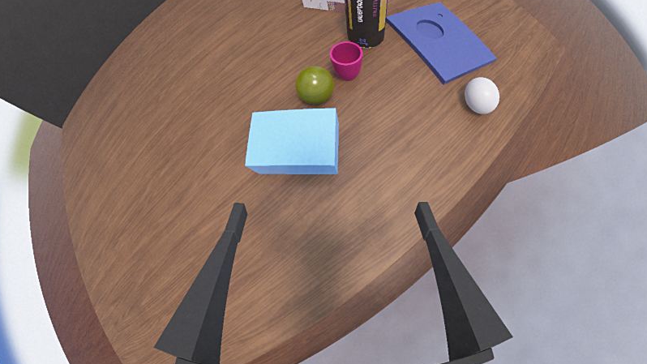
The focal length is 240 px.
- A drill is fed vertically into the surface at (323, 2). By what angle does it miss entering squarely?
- 90 deg
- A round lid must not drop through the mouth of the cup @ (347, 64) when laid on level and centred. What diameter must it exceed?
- 4.2 cm
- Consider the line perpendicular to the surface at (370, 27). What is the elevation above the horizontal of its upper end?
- 0 deg
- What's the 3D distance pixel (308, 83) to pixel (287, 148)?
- 9.5 cm
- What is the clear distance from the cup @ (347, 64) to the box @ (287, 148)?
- 6.9 cm
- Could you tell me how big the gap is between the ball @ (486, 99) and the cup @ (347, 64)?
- 16.4 cm
